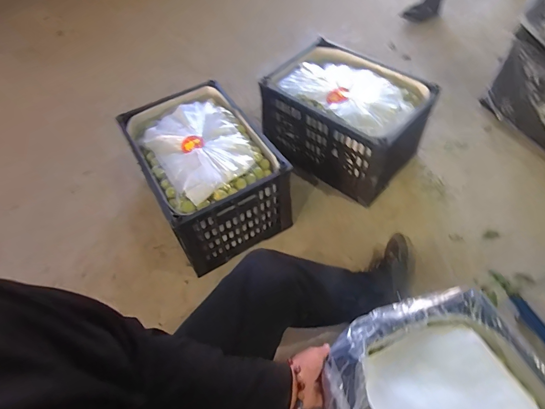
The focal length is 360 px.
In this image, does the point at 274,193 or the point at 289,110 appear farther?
the point at 289,110

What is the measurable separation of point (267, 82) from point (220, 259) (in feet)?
1.95

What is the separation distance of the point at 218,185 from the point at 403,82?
2.364ft

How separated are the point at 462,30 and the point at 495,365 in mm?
2082

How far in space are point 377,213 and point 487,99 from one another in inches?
29.15

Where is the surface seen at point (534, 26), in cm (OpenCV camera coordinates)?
(88.0, -59.8, 121.5)

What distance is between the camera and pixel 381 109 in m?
1.13

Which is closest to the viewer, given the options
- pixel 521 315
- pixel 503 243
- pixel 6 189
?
pixel 521 315

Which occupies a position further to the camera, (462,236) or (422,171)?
(422,171)

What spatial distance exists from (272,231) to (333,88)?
0.52 m

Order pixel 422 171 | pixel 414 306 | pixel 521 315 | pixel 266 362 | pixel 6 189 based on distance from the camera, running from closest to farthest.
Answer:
pixel 266 362 < pixel 414 306 < pixel 521 315 < pixel 422 171 < pixel 6 189

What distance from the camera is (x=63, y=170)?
1809mm

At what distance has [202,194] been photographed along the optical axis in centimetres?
95.0

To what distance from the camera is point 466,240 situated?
45.80 inches

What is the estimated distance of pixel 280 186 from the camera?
1064 millimetres

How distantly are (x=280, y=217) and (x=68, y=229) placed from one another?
0.77m

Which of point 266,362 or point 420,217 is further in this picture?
point 420,217

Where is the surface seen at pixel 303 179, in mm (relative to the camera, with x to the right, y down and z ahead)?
(111, -90, 1311)

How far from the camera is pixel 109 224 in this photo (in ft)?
4.12

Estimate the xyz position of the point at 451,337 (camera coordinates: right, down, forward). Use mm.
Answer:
(354, 263, 716)

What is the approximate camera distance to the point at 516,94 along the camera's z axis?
53.21 inches

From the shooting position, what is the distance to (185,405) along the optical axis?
461 mm

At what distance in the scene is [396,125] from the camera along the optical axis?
1084 millimetres
